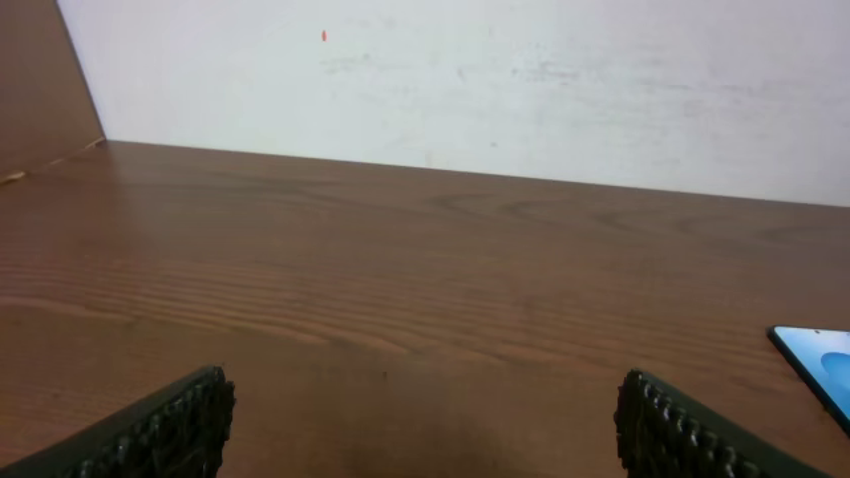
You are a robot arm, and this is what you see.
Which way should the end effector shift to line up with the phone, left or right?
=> right
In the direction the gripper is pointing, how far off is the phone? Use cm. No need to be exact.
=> 20
